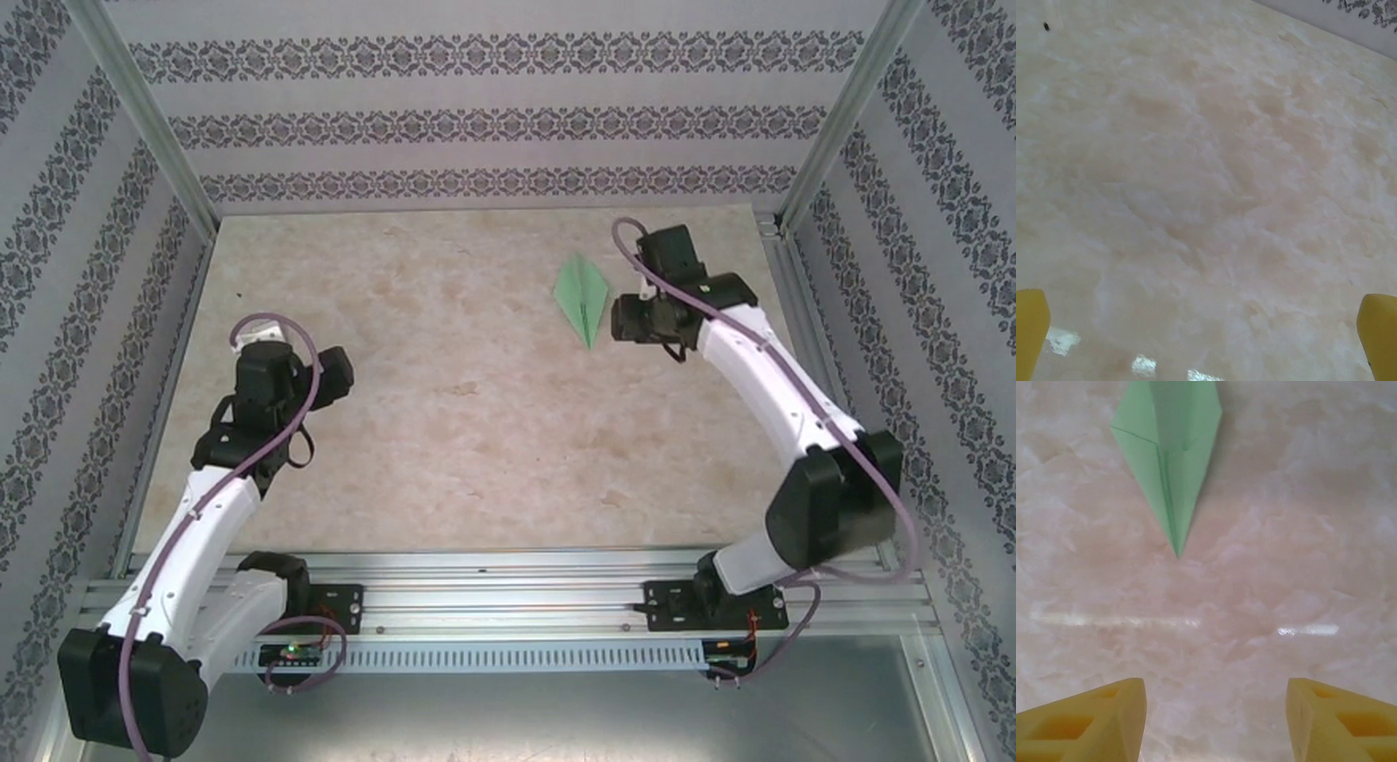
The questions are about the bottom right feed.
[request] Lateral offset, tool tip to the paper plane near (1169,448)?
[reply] Taken left-right from the claw, the paper plane near (1169,448) is located 0.041 metres left.
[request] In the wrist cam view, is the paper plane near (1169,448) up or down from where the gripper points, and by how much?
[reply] According to the wrist camera, the paper plane near (1169,448) sits relative to the claw's center line at 0.053 metres up.
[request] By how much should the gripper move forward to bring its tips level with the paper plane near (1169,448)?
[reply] Along where the gripper points, the separation between its tips and the paper plane near (1169,448) is 0.233 metres.
